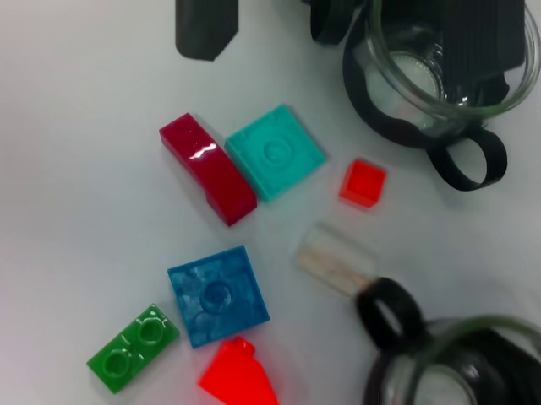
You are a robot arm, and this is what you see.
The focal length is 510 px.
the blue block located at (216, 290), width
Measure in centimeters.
3.1cm
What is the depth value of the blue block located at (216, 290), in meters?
0.201m
